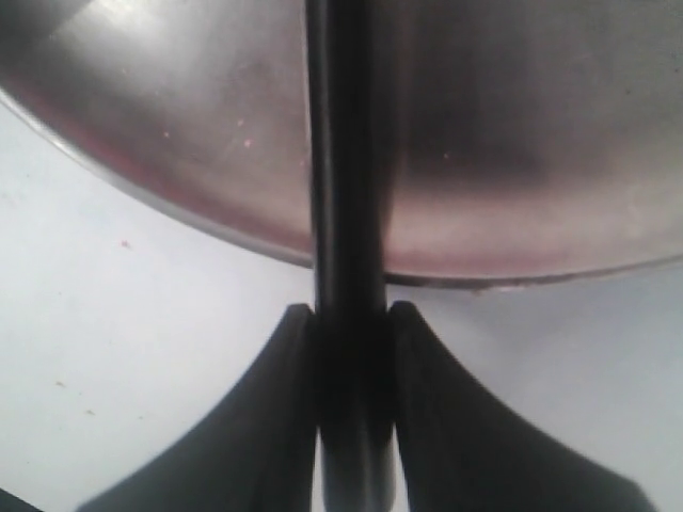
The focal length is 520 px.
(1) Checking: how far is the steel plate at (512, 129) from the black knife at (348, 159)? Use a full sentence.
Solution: The black knife at (348, 159) lies at a distance from the steel plate at (512, 129) of about 33 millimetres.
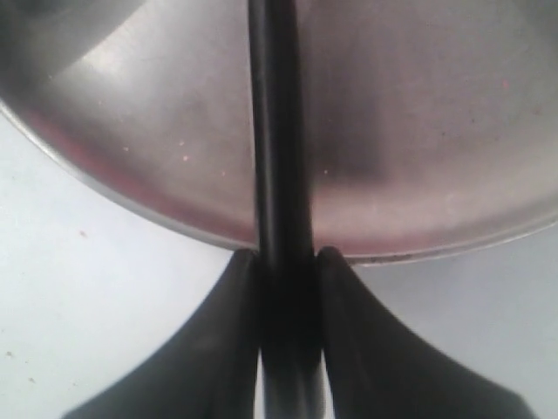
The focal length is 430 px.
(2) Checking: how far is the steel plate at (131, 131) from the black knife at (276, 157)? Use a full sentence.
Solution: The black knife at (276, 157) lies at a distance from the steel plate at (131, 131) of about 52 millimetres.
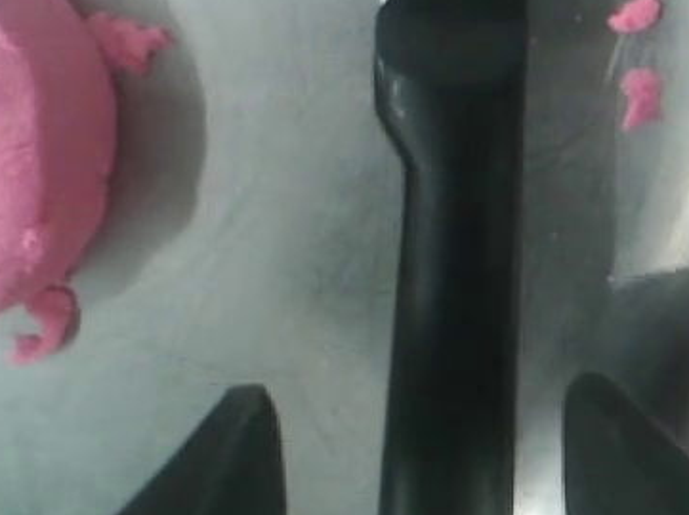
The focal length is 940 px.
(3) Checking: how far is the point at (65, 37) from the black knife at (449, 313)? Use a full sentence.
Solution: The black knife at (449, 313) lies at a distance from the point at (65, 37) of about 67 millimetres.
